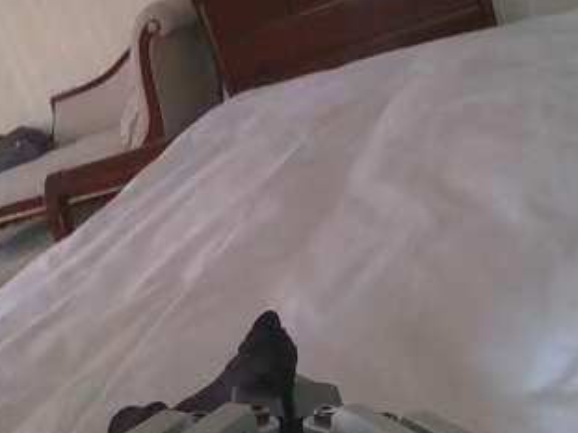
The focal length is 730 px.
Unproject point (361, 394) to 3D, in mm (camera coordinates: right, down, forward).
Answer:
(45, 112, 457)

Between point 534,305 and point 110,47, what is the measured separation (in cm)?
363.0

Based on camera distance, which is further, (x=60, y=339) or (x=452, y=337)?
(x=60, y=339)

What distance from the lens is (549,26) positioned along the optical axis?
1249 mm

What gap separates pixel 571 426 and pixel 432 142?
0.502 metres

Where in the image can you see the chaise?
(34,168)

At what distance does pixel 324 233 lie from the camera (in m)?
0.706

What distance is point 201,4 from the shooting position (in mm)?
3119

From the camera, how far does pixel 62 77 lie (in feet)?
12.963

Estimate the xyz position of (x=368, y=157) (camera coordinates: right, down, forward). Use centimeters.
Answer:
(9.5, -7.1, 88.1)

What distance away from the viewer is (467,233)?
0.602 meters

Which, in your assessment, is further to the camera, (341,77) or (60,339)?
(341,77)

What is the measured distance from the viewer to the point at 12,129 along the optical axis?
4.159 meters

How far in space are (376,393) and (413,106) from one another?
0.625 m

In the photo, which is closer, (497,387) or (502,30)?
(497,387)

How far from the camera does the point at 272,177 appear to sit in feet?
2.987

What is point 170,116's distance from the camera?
3146mm

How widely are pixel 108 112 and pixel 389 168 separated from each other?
3196 millimetres
